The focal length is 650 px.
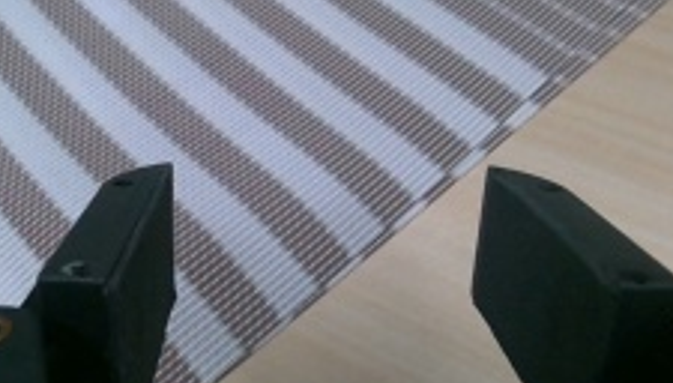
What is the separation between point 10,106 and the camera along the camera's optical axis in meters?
0.176

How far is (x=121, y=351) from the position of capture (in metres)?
0.070

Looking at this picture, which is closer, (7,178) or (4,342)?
(4,342)

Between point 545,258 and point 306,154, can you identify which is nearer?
point 545,258

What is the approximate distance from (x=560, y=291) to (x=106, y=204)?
5.8cm

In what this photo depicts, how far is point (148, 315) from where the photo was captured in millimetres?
81

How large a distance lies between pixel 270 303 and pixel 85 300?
0.091 meters

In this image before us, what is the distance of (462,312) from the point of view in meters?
0.158

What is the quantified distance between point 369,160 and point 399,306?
40 millimetres

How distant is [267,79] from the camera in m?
0.187

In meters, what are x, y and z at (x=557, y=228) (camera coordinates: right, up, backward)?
(0.027, -0.004, -0.083)

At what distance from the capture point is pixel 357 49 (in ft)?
0.636

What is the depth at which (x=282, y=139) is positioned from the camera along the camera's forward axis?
177 millimetres

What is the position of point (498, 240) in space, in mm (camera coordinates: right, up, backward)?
(23, -7, -97)

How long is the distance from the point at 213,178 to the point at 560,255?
4.22 inches

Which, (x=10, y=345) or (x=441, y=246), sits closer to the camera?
(x=10, y=345)

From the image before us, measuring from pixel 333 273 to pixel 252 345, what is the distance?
1.02 inches

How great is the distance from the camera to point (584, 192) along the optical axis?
0.574 feet

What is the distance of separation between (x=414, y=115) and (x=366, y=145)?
1.7 centimetres

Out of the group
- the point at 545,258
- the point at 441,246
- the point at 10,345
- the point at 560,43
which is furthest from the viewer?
the point at 560,43

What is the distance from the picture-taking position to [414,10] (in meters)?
0.202

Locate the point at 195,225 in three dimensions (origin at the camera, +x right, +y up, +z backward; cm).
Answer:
(-3.6, -0.9, -16.3)

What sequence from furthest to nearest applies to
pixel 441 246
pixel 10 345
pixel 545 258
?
pixel 441 246 → pixel 545 258 → pixel 10 345
